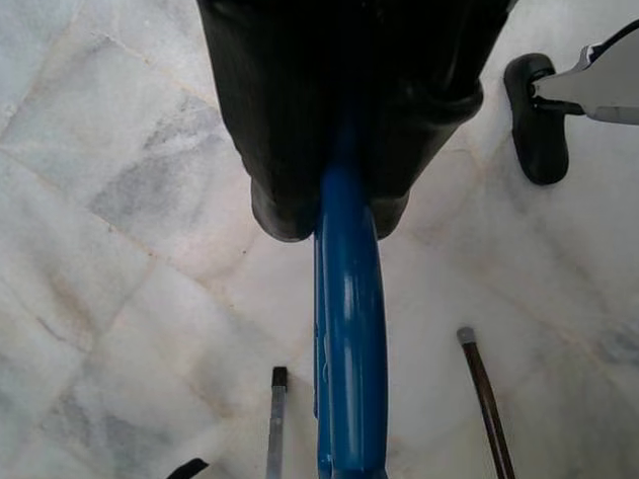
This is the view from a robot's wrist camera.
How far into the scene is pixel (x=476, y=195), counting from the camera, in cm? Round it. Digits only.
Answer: 62
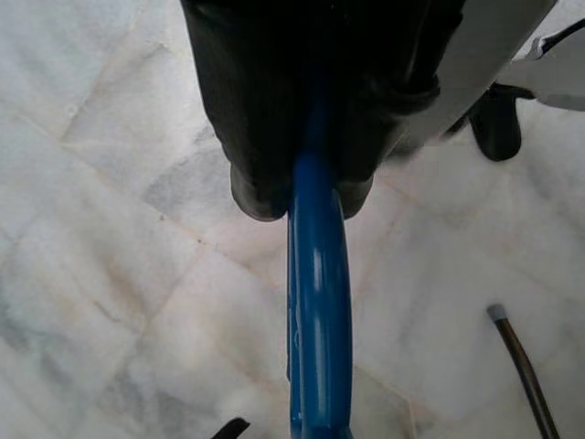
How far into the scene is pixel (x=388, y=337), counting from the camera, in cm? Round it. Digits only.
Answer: 61
